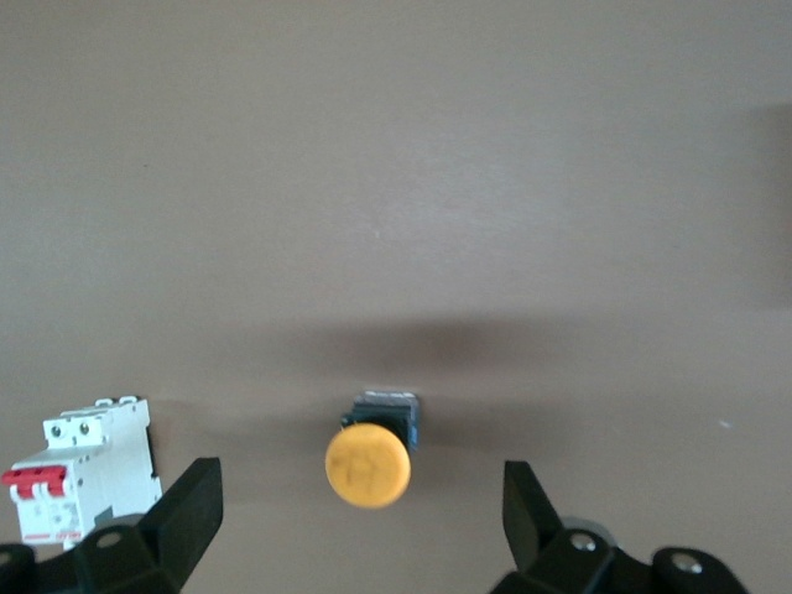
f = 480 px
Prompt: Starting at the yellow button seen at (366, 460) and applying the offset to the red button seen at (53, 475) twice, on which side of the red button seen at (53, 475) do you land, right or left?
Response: left

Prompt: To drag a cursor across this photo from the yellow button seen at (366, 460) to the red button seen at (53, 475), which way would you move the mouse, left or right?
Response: left

